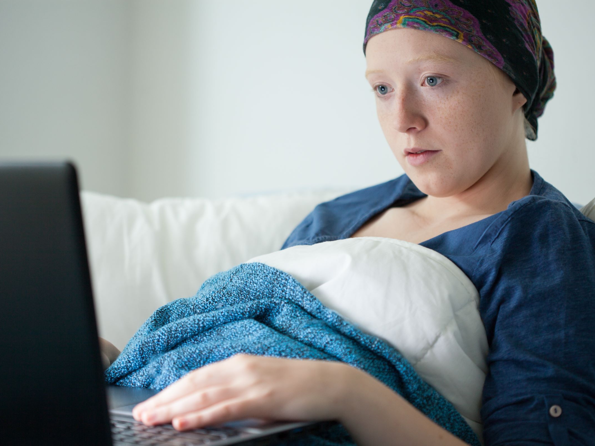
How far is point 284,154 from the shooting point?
81.6 inches

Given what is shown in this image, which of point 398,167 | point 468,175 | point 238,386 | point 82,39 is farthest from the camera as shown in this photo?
point 82,39

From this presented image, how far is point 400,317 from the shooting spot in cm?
70

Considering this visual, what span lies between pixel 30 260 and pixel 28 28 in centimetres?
218

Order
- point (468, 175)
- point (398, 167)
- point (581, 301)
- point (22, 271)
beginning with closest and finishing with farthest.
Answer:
point (22, 271)
point (581, 301)
point (468, 175)
point (398, 167)

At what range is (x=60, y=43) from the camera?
2.35 meters

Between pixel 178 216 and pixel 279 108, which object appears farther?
pixel 279 108

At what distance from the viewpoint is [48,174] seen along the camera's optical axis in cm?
39

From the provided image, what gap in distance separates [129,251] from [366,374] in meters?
0.91

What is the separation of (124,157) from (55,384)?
2.40 m

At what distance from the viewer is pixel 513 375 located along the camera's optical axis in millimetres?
683

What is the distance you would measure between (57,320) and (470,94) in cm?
71

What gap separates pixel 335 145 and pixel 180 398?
143 centimetres

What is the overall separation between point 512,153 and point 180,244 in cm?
81

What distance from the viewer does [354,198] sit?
1277 millimetres

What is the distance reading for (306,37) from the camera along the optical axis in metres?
1.92

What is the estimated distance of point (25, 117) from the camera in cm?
224

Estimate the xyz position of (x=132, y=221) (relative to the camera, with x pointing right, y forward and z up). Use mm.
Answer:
(-425, 1423, 3)

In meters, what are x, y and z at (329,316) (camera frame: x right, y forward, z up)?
(0.04, 0.69, -0.12)

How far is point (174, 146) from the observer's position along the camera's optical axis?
254cm

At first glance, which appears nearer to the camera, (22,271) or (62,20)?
(22,271)

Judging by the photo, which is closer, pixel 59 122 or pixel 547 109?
pixel 547 109

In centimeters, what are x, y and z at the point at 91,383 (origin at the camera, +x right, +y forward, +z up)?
(-16, 41, -12)
